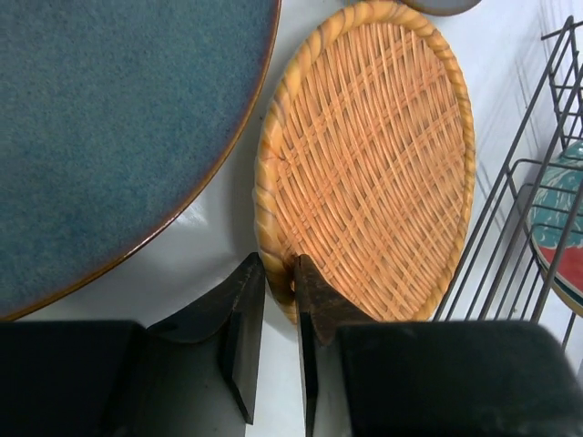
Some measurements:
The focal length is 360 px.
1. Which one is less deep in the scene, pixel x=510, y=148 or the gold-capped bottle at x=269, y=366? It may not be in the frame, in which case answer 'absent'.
absent
2. Point to a woven orange plate. It may not be in the frame, in which case answer 'absent'.
x=373, y=164
3. Camera-to-pixel x=303, y=283 range, in centimetres?
11.2 centimeters
4. What is the Euclidean distance between pixel x=382, y=24 and pixel x=461, y=305, in centimetres?
23.2 centimeters
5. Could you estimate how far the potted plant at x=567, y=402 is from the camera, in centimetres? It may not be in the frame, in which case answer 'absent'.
absent
